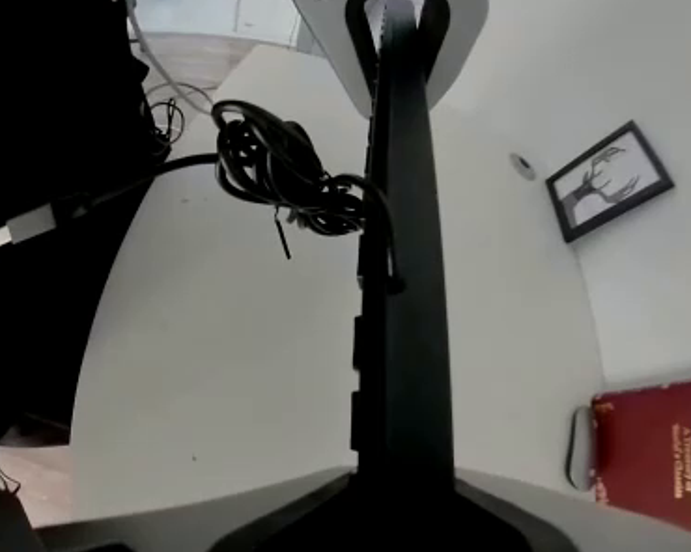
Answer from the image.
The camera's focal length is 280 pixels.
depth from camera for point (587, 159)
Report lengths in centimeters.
Maybe 39.7 cm.

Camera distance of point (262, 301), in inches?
Depth: 8.9 in.

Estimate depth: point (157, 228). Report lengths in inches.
Its depth is about 9.1 in.

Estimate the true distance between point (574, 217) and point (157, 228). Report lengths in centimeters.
approx 58.4 cm

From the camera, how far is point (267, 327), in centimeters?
Depth: 21.8 cm.

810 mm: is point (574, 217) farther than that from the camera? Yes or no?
No

